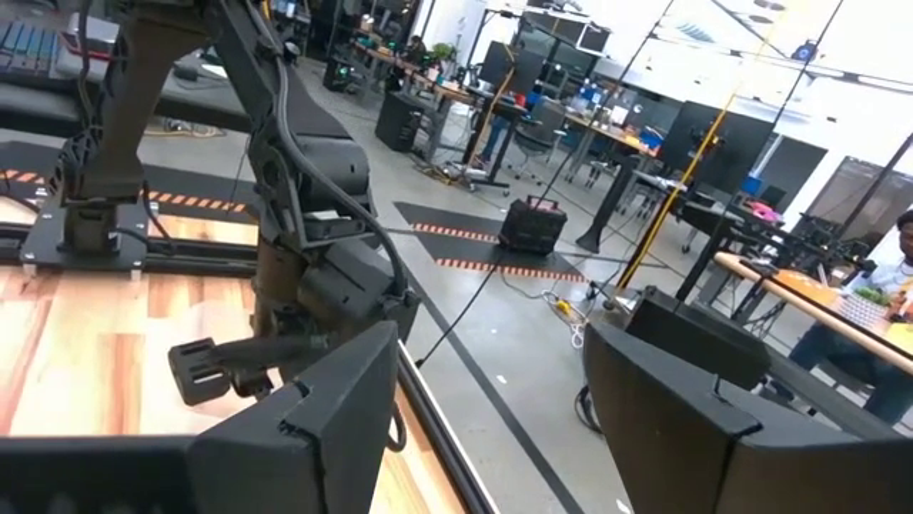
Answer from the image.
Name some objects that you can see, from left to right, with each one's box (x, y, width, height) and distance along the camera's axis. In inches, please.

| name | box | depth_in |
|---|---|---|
| wooden desk | [0, 216, 466, 298] | 19.4 |
| wooden desk | [404, 67, 72, 39] | 187.6 |
| potted plant | [431, 43, 27, 33] | 195.3 |
| black computer monitor | [479, 41, 66, 53] | 176.3 |
| black office chair | [511, 97, 55, 89] | 203.9 |
| black computer monitor | [551, 17, 35, 27] | 197.8 |
| wooden desk | [566, 114, 92, 43] | 194.1 |
| black computer monitor | [579, 24, 32, 30] | 197.6 |
| black computer monitor | [658, 101, 114, 93] | 103.2 |
| wooden desk | [715, 253, 198, 121] | 83.8 |

